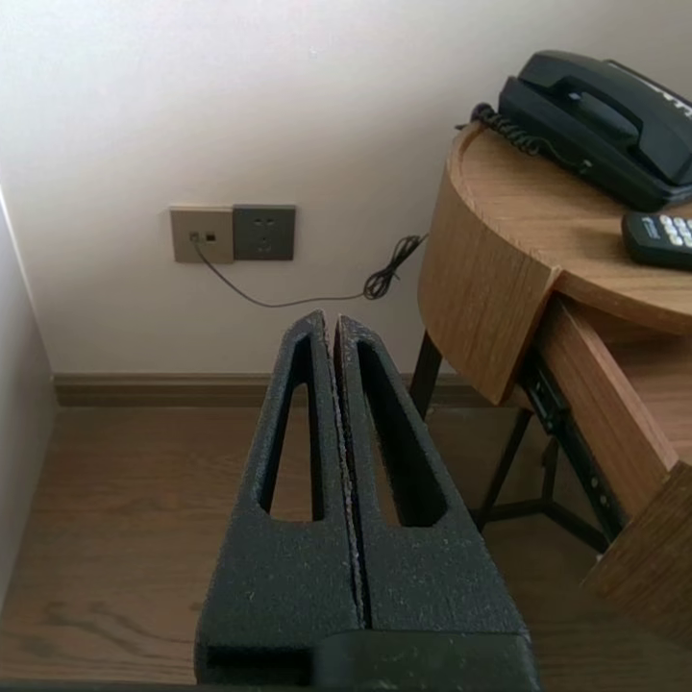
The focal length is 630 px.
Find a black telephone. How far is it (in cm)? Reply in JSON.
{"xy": [656, 147], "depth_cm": 52.5}
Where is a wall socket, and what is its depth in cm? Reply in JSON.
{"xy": [199, 222], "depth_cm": 87.0}
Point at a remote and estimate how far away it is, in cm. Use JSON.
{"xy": [669, 241], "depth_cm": 46.9}
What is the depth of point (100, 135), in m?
0.781
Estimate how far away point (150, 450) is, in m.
0.987
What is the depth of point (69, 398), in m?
1.057
